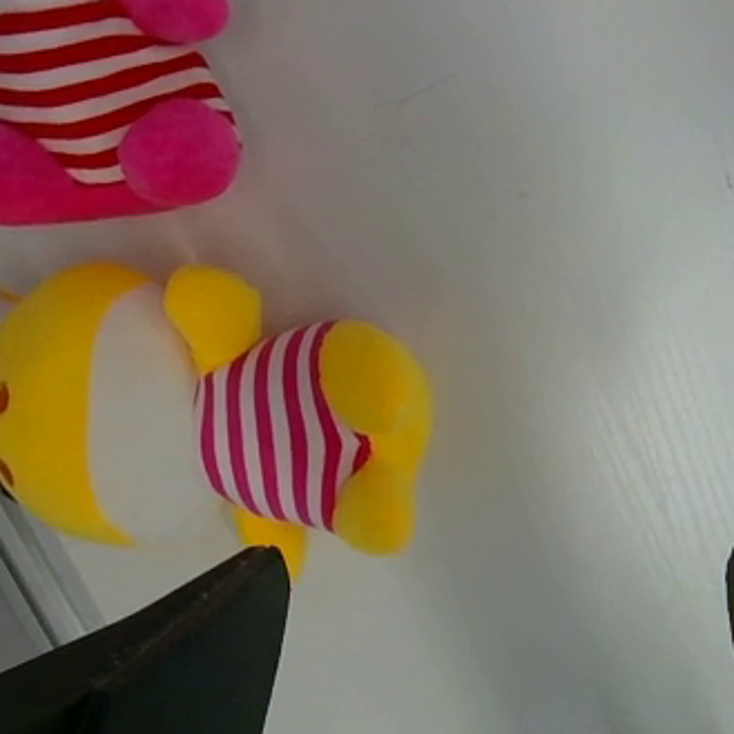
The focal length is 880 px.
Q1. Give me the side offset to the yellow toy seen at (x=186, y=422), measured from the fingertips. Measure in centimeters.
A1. 12.2 cm to the left.

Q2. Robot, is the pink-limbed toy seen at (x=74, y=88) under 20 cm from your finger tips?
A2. No.

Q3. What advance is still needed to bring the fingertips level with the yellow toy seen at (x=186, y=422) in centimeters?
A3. 14.3 cm.

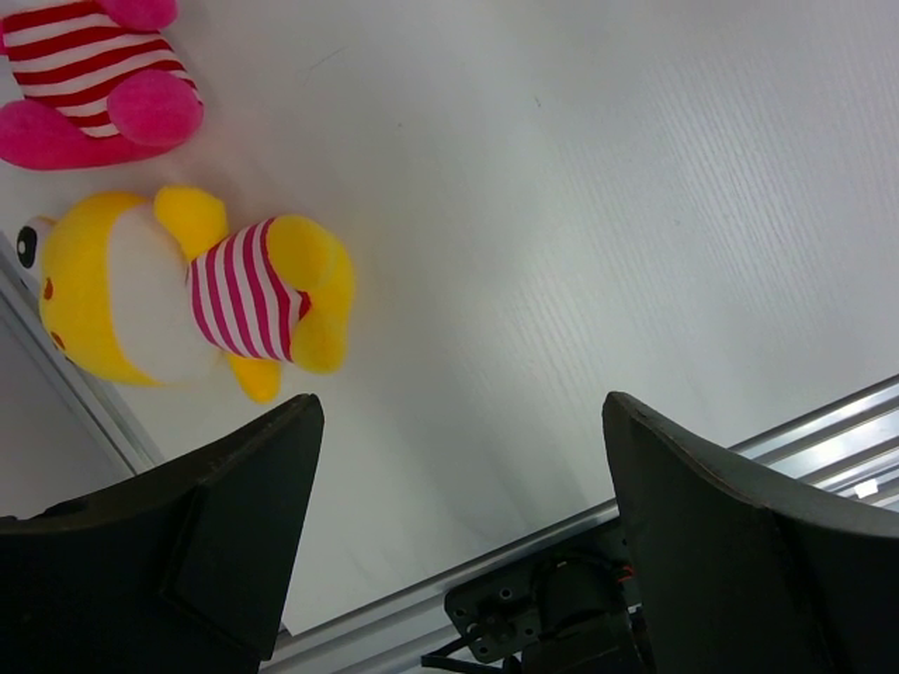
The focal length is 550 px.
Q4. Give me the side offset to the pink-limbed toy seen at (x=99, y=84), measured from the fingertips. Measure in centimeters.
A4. 18.8 cm to the left.

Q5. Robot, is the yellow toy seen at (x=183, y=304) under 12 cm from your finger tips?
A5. No.

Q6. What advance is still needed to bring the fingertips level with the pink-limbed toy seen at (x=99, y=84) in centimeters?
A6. 19.8 cm.

